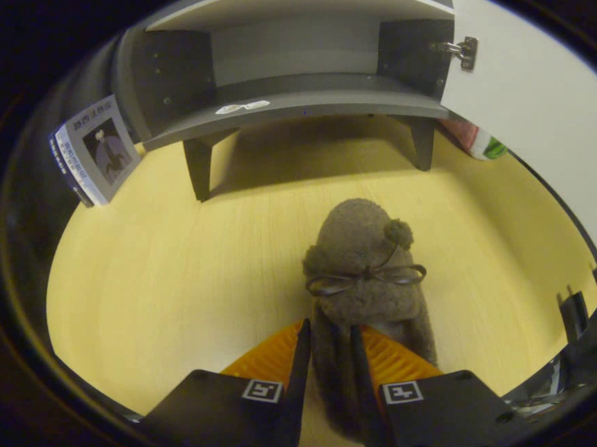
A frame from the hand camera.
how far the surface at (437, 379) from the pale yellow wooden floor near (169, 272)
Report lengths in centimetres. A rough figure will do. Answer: 27
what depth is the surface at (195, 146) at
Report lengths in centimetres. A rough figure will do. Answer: 24
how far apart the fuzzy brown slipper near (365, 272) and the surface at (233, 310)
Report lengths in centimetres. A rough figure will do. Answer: 14
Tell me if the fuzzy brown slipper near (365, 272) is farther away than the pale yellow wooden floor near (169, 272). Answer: no
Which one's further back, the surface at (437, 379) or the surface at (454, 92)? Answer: surface at (454, 92)
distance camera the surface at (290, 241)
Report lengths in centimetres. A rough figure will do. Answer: 24
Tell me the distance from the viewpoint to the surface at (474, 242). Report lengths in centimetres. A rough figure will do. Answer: 21
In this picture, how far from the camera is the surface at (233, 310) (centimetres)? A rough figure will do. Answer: 20
